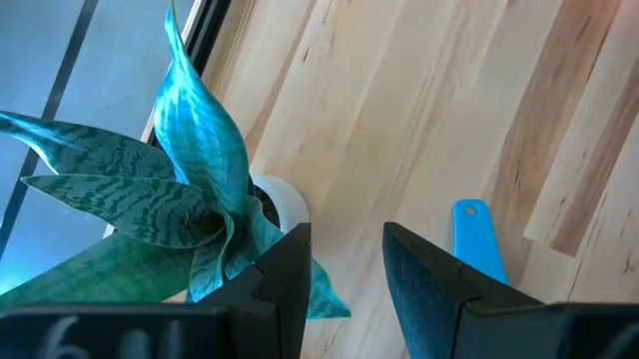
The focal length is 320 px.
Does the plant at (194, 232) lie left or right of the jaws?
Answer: left
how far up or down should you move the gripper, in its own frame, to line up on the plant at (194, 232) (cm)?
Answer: down by 4.8
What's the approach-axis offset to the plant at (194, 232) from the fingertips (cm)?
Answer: 9.1
